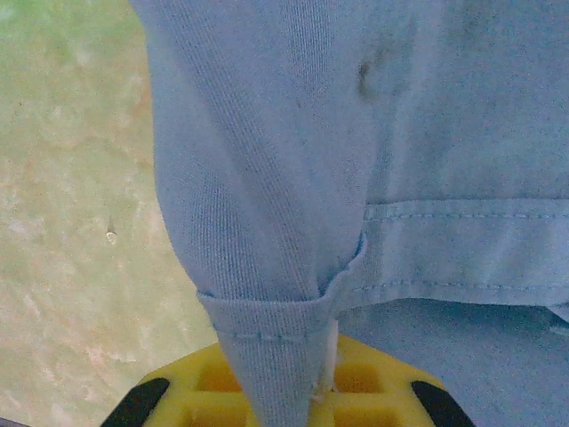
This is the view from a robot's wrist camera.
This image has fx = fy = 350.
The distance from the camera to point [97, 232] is 205 millimetres.
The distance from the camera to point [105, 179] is 192 millimetres.
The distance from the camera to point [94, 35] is 170 millimetres.
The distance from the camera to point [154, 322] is 210 millimetres.
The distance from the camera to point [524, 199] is 132 millimetres.
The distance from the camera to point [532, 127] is 128 millimetres.
